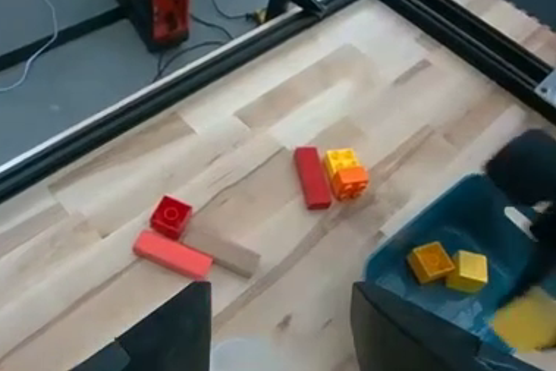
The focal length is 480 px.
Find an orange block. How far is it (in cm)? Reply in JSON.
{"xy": [156, 248], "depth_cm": 46.1}
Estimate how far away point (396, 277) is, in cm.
48.9
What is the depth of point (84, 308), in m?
0.439
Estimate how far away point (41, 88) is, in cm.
166.1
